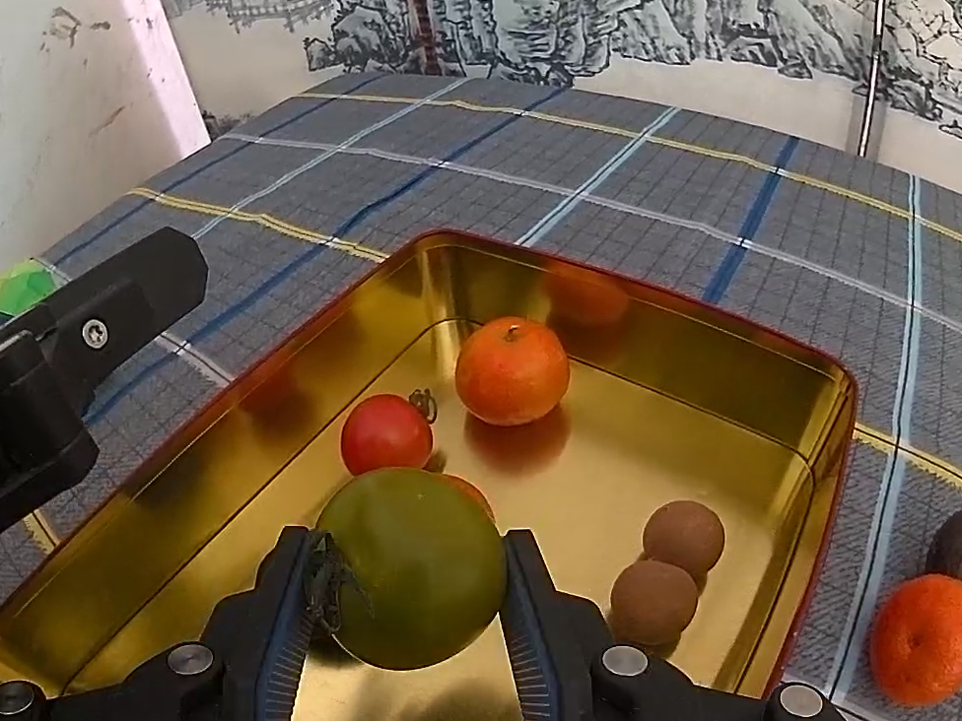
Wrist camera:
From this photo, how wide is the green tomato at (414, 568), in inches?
Just about 1.2 inches.
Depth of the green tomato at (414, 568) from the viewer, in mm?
Looks like 100 millimetres.
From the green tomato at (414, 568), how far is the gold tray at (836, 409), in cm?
It's about 15.0 centimetres.
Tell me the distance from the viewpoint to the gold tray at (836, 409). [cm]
Roughly 15.8 centimetres from the viewpoint.
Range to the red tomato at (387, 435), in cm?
Close to 19.9 centimetres.
